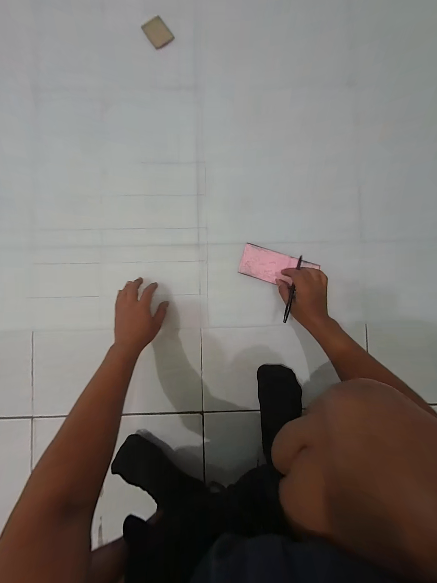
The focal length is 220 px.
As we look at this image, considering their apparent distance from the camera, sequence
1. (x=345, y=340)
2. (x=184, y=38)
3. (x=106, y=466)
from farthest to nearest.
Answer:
(x=184, y=38) → (x=345, y=340) → (x=106, y=466)

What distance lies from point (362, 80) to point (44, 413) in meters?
1.080

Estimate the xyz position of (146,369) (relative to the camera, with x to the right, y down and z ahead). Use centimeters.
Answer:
(-17.1, 18.7, 51.4)

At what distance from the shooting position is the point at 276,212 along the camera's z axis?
726 mm

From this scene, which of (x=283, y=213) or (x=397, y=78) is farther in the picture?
(x=283, y=213)

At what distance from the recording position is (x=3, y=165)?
525 mm

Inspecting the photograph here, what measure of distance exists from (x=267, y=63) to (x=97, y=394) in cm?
90.4

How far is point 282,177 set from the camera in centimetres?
69.4

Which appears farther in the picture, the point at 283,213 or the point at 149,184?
the point at 283,213

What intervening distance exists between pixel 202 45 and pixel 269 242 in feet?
1.787

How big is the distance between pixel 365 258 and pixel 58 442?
0.661m

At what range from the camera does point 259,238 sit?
2.537 feet

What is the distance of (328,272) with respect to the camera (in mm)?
601

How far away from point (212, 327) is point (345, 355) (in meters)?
0.282

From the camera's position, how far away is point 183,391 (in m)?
0.522

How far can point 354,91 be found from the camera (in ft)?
1.677

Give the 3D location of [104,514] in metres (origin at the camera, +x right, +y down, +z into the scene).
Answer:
(-0.270, 0.527, 0.510)

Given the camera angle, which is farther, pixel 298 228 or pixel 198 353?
pixel 298 228

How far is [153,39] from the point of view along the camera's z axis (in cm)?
54.7

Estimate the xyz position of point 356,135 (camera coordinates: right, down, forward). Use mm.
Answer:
(336, -378, 523)

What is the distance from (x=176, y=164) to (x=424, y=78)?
509mm

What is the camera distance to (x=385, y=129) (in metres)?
0.465

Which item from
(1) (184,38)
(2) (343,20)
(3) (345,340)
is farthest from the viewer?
(1) (184,38)
